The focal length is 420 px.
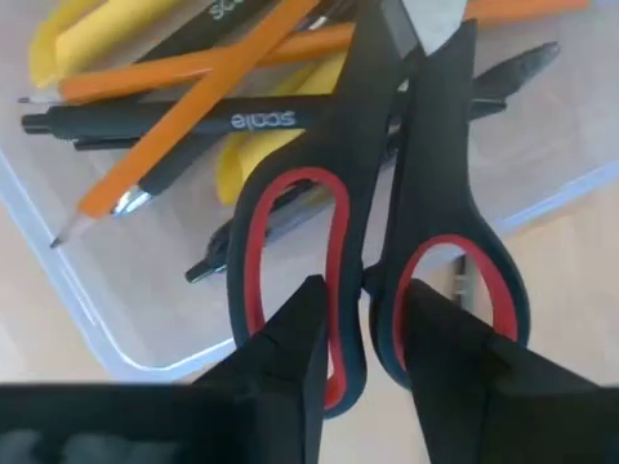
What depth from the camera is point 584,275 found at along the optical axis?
0.557ft

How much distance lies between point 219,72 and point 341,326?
0.259 ft

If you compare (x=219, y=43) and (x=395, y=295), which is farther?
(x=219, y=43)

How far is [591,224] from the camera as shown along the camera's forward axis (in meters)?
0.16

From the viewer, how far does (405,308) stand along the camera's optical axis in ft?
0.30

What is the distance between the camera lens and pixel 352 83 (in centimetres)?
9.2

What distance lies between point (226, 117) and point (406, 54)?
0.189 ft

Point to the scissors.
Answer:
[374,205]

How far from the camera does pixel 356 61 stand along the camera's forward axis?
9.2 centimetres

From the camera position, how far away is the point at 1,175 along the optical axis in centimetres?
15.2

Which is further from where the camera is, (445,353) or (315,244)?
(315,244)

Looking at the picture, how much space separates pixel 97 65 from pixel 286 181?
0.09 meters

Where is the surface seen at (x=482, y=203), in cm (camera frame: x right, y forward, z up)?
(6.7, 16.0, 1.1)

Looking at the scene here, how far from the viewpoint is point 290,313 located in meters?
0.08

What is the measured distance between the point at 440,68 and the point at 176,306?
12.9cm

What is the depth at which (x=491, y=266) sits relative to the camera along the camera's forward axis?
0.323 ft

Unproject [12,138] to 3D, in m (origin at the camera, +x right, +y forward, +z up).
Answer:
(-0.105, 0.149, 0.033)

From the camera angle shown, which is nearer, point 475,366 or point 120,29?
point 475,366
